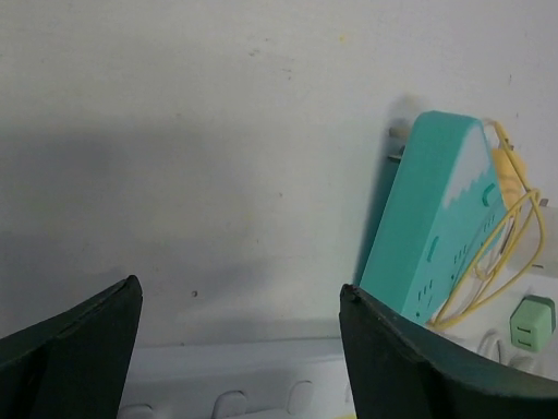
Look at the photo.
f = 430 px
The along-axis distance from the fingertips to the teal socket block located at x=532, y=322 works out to 12.5 centimetres.
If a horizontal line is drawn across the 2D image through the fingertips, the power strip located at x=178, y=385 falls below it.
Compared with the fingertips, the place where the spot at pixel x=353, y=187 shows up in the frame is higher.
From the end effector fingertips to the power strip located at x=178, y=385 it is 4.2 centimetres.
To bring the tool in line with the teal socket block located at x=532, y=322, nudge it right.
